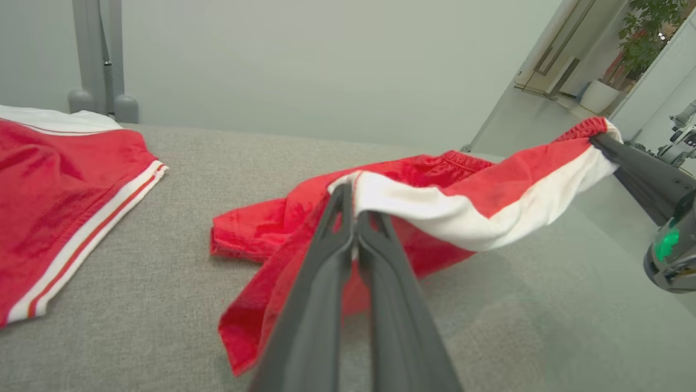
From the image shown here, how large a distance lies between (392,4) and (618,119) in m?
3.235

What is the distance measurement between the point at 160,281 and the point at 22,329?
68mm

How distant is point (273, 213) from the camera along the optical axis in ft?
0.798

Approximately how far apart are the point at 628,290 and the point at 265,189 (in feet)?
1.583

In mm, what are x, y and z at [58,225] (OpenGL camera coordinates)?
(-177, -19, -181)

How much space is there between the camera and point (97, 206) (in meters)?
0.200

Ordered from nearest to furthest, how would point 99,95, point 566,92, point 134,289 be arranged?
1. point 134,289
2. point 99,95
3. point 566,92

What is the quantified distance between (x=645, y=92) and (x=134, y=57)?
146.31 inches

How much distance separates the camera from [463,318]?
0.850 feet

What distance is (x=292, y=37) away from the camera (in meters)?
0.578

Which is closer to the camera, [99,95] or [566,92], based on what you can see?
[99,95]

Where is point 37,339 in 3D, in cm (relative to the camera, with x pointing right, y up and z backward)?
(-15.8, -7.4, -15.1)

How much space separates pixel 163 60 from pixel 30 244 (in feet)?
1.554

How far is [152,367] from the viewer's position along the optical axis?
0.162m

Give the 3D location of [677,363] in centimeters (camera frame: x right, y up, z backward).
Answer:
(37.6, -19.3, -33.8)

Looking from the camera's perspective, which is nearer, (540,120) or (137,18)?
(137,18)

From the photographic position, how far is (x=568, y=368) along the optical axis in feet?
0.872

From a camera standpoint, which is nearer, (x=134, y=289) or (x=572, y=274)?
(x=134, y=289)

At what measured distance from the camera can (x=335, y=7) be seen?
0.567 metres

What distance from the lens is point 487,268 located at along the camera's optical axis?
318 millimetres

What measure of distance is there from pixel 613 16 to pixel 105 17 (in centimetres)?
474.5

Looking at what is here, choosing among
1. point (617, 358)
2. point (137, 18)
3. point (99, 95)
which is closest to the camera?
point (617, 358)

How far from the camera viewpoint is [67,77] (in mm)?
486
